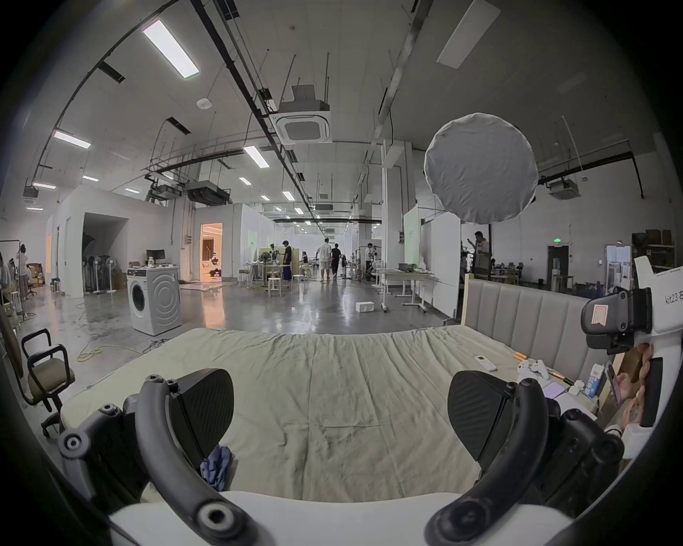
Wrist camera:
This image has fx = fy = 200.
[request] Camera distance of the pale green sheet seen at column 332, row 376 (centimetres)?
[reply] about 76 cm
